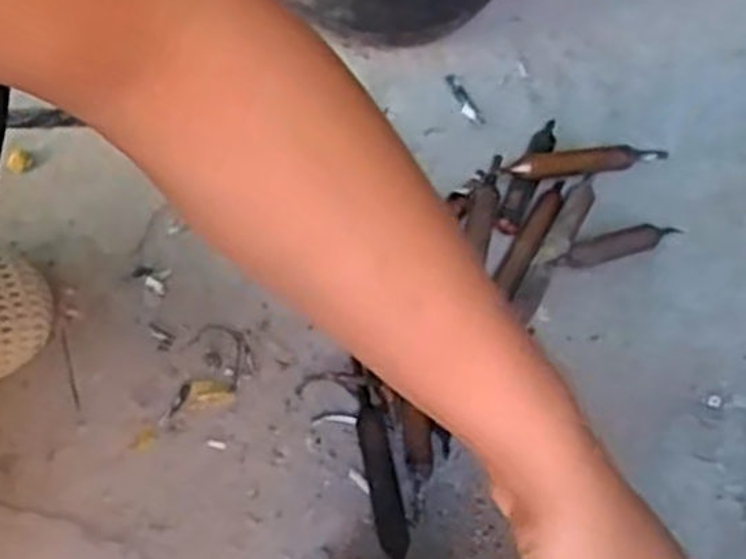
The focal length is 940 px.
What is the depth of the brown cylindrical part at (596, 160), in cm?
69.2
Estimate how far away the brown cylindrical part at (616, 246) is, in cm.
67.8
